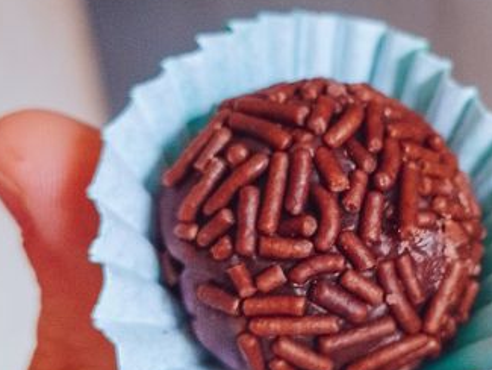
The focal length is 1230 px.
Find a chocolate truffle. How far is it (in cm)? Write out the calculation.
Pixel: (320, 237)
Opposite edges: (189, 143), (453, 334)
Apparent size = √((453 − 189)² + (334 − 143)²) = 326 px
Actual size ≈ 2.9 cm
Depth = focal length × actual size / apparent size = 1230 × 2.9 / 326 = 10.9 cm
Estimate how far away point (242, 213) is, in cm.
10.7
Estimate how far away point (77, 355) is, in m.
0.117
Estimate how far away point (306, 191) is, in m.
0.108
